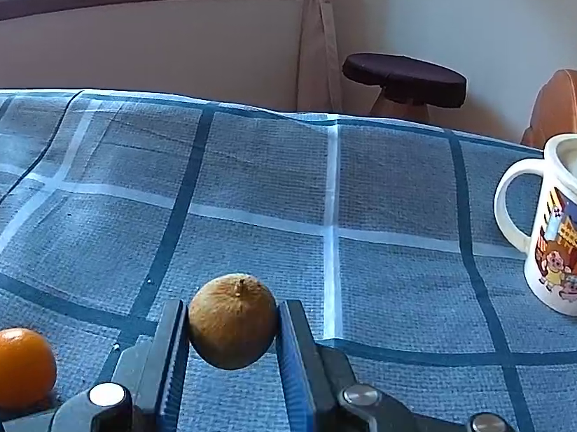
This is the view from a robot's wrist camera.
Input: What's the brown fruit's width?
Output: 0.9 inches
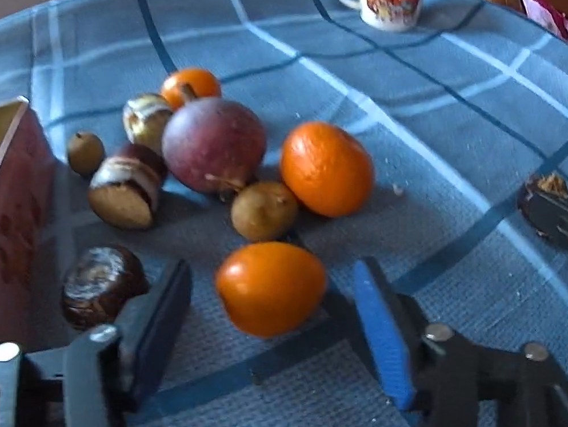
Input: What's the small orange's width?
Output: 1.5 inches
